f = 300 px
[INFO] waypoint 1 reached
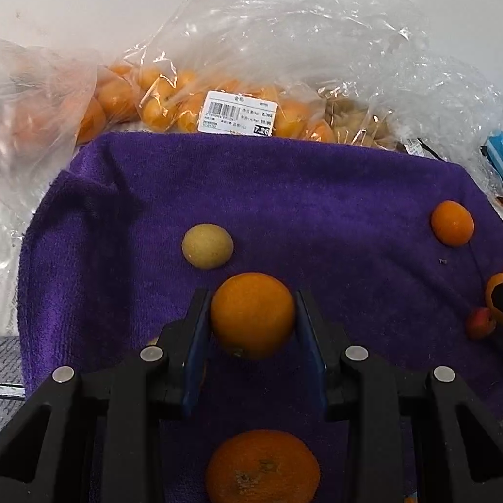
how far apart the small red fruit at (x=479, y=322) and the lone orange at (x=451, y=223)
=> About 84 millimetres apart.
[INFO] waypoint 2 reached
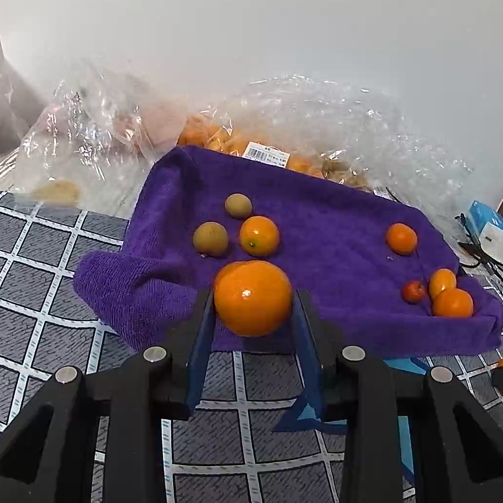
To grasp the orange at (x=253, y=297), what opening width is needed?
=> My estimate is 30 millimetres.
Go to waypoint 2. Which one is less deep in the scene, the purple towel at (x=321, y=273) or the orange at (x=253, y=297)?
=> The orange, I think.
